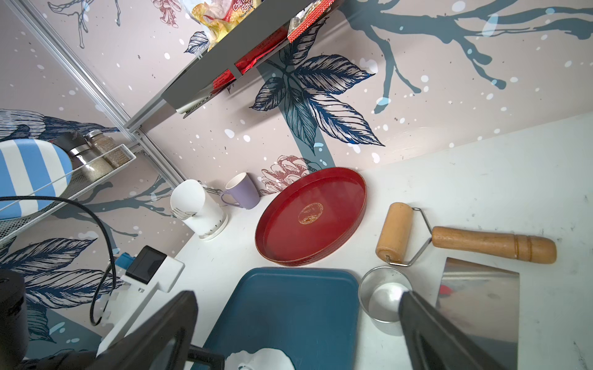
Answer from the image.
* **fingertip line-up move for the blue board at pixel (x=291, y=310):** Left by 12 millimeters / down by 245 millimeters
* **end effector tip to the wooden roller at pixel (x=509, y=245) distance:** 293 millimeters
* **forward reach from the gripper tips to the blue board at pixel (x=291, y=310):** 159 millimeters
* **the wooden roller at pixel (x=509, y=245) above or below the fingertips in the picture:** Above
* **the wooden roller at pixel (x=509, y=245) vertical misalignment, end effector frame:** Down by 84 millimeters
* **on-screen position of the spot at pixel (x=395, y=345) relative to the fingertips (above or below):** Below
